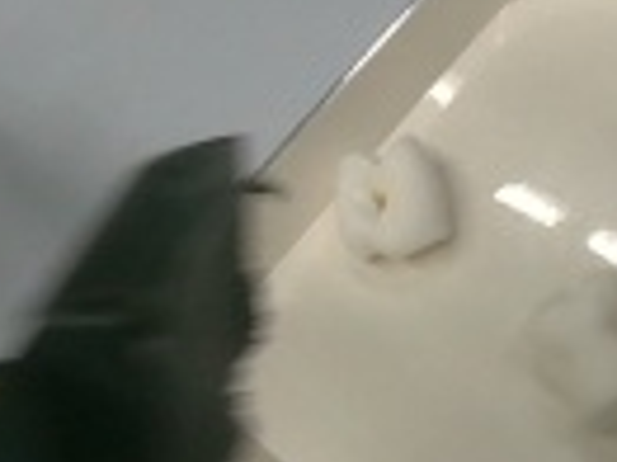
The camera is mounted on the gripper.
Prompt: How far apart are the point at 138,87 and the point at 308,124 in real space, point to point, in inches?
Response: 3.1

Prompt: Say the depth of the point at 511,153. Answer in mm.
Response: 225

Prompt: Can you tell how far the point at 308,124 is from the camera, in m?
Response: 0.230

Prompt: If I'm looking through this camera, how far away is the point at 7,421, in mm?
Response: 67

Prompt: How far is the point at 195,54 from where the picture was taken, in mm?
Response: 288

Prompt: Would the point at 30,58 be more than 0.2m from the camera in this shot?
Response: yes

